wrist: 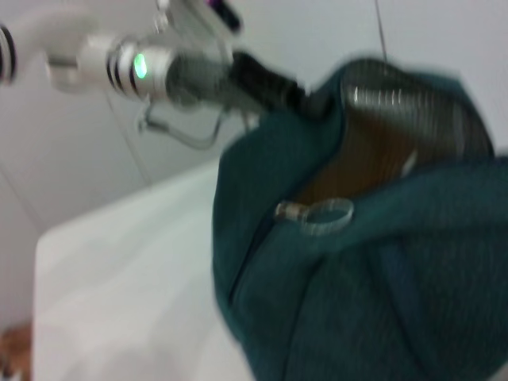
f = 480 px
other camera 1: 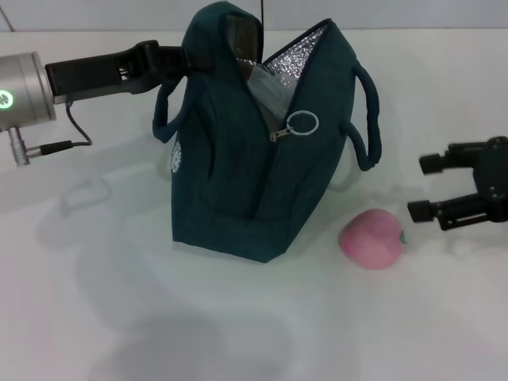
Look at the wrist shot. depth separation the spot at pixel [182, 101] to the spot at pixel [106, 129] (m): 1.0
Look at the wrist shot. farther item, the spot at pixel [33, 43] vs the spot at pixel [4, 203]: spot at pixel [4, 203]
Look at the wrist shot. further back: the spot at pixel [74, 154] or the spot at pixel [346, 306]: spot at pixel [74, 154]
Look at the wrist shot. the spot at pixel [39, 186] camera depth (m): 1.4
